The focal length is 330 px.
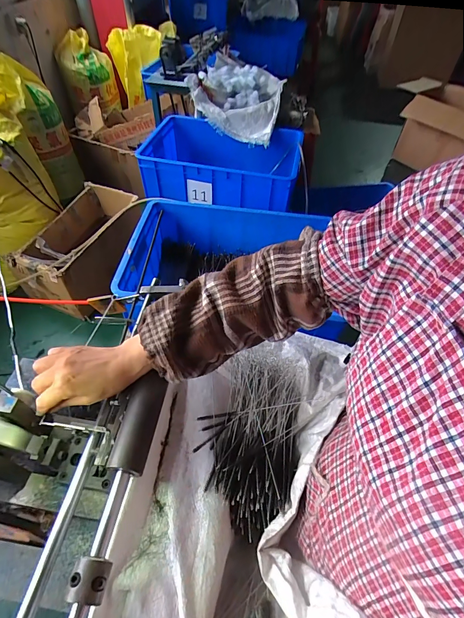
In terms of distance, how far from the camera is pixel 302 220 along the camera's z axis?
3.461 feet

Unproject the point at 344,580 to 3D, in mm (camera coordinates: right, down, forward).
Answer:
(123, 297, 355)

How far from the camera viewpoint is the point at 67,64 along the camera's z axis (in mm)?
1639

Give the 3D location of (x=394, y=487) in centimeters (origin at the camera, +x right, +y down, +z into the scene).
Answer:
(12.4, 13.6, 24.7)

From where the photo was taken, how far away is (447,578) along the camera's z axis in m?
0.207

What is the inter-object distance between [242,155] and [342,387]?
43.80 inches

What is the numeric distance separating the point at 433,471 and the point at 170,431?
0.374 m

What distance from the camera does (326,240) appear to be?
360 millimetres

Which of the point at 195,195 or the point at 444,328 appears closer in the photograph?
the point at 444,328

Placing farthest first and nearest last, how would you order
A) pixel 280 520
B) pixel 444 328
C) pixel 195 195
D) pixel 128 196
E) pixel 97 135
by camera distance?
pixel 97 135 → pixel 128 196 → pixel 195 195 → pixel 280 520 → pixel 444 328

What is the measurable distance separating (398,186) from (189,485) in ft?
1.485

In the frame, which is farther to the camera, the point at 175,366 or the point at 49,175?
the point at 49,175

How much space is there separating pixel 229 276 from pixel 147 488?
315 mm

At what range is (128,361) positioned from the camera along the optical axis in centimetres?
42.5

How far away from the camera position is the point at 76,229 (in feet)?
5.298

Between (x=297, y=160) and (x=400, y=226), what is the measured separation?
114.1 cm

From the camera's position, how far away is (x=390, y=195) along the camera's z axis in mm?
306

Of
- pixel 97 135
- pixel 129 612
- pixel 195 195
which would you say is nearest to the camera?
pixel 129 612

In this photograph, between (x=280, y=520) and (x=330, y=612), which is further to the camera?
(x=280, y=520)

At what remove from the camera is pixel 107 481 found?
0.440 metres

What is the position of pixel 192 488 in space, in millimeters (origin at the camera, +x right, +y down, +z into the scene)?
(-56, 255, 461)

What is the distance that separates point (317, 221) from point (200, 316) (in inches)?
30.41

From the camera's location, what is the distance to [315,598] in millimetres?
375
